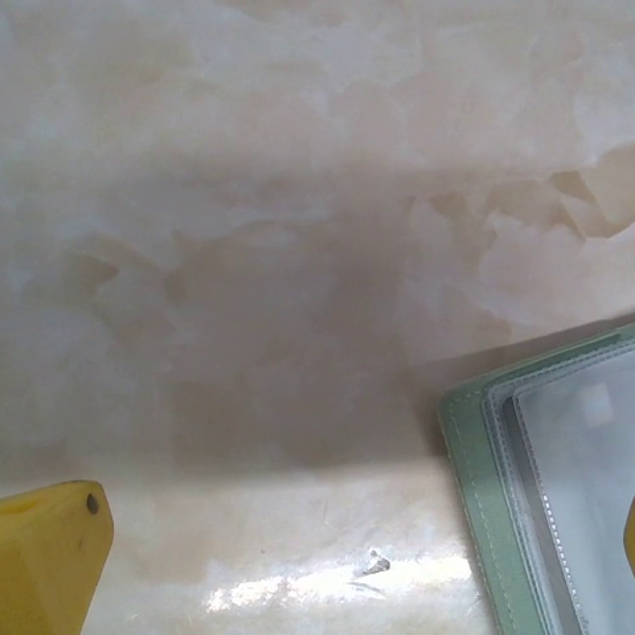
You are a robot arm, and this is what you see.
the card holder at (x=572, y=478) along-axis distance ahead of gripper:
0.05 meters
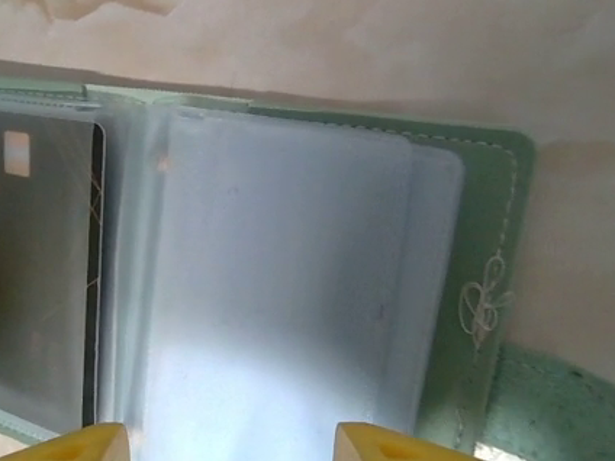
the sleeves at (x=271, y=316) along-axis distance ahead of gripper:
0.04 meters
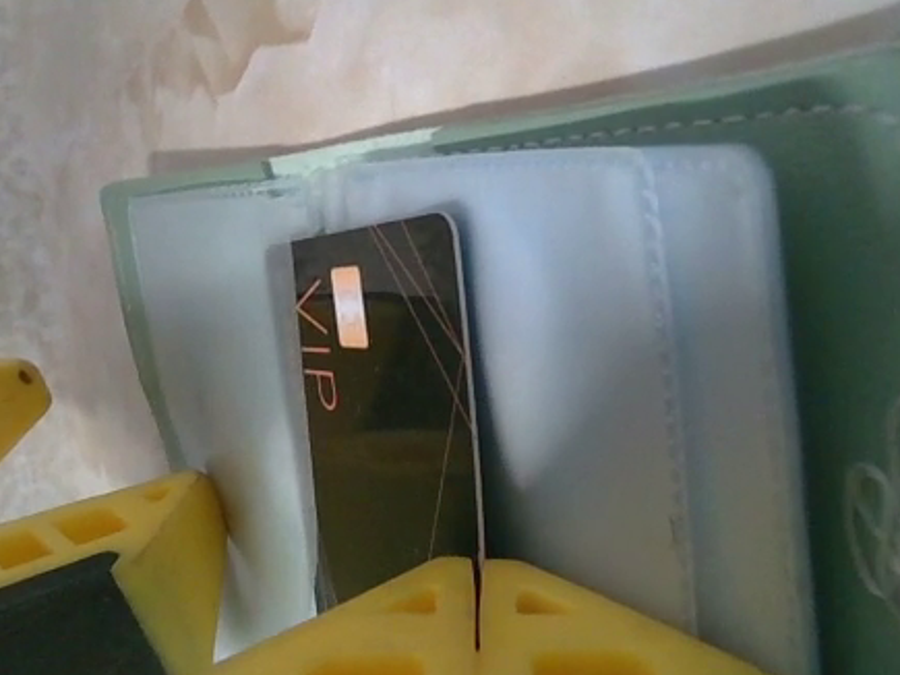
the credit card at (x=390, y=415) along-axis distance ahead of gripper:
0.02 meters
